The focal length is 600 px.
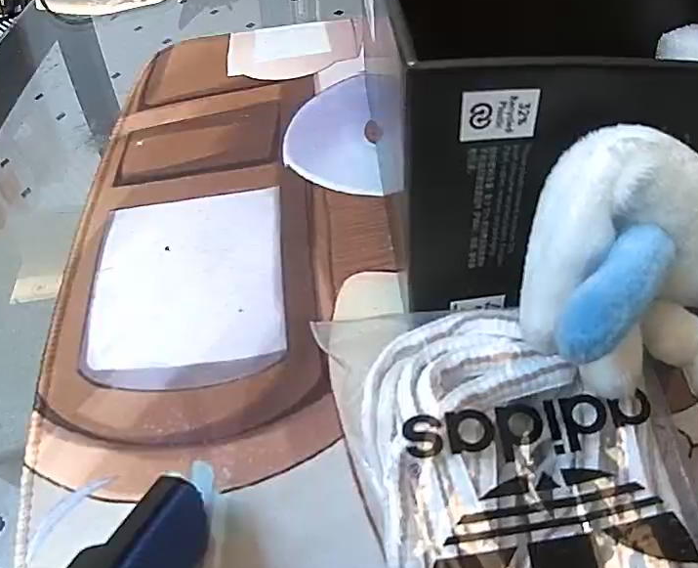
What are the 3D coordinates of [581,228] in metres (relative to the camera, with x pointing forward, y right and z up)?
(0.085, 0.034, 0.009)

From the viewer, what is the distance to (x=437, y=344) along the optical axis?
112 millimetres

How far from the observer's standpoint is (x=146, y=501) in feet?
0.326

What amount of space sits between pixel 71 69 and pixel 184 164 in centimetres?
13.5

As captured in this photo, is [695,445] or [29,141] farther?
[29,141]

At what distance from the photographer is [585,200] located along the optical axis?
8.4cm

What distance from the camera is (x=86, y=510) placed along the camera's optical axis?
0.393 feet

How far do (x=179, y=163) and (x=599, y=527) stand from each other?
16.9cm

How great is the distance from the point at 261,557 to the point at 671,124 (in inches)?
4.49

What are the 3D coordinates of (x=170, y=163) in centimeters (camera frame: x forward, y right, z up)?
(19.7, -6.2, 4.1)

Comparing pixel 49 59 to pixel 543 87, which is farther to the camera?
pixel 49 59

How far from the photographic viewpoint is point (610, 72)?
86 millimetres

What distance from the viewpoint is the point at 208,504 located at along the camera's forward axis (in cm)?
11.9

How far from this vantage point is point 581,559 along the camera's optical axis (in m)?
0.079

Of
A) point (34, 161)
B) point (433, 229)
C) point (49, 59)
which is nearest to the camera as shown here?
point (433, 229)

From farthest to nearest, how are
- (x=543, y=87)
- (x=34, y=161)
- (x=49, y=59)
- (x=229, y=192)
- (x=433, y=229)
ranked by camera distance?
(x=49, y=59) > (x=34, y=161) > (x=229, y=192) > (x=433, y=229) > (x=543, y=87)

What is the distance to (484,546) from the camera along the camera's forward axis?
0.083 metres

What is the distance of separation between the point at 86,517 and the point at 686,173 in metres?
0.138

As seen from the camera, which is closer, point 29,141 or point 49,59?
point 29,141

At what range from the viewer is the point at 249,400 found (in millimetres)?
135

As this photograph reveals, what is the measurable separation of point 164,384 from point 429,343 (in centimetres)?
6.7

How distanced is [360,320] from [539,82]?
0.252 ft

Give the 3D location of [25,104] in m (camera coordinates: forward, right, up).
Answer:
(0.255, -0.161, 0.087)
